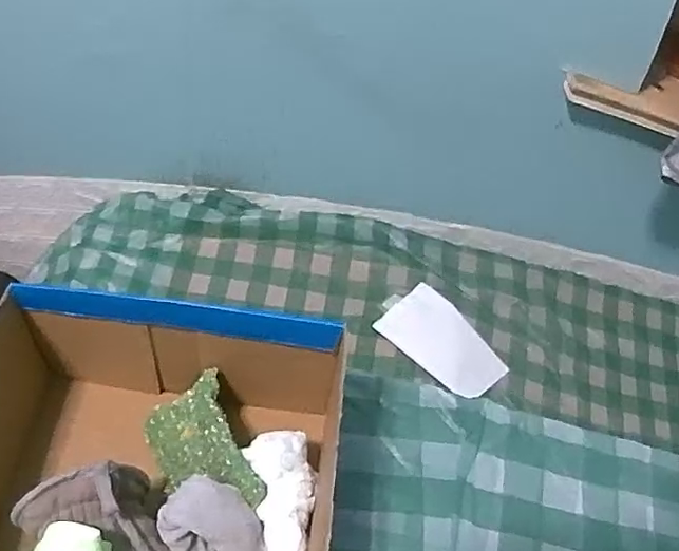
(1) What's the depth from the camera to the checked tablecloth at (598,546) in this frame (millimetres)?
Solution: 432 millimetres.
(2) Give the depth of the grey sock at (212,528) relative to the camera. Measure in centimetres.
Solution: 35.2 centimetres.
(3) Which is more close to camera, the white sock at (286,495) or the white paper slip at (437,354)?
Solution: The white sock.
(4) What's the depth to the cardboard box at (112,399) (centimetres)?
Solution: 45.6 centimetres.
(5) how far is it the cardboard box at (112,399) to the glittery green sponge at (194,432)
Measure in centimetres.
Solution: 8.7 centimetres.
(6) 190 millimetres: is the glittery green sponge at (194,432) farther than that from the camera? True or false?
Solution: True.
